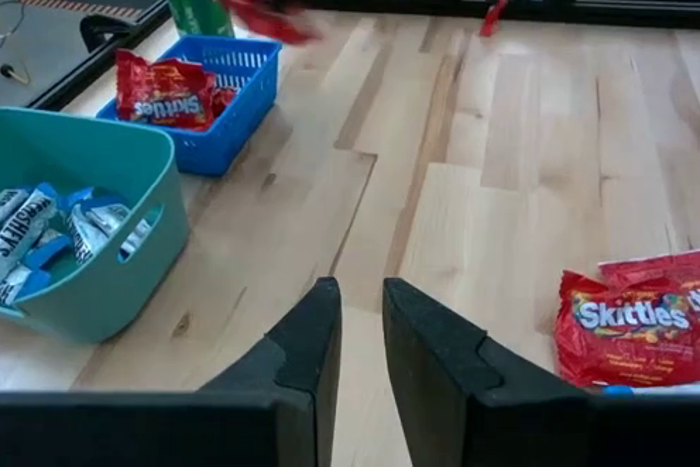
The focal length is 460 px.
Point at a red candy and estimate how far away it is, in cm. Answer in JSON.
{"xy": [628, 328], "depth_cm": 25.2}
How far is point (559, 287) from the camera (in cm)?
29.4
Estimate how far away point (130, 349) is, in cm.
29.2
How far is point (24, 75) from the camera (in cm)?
242.2
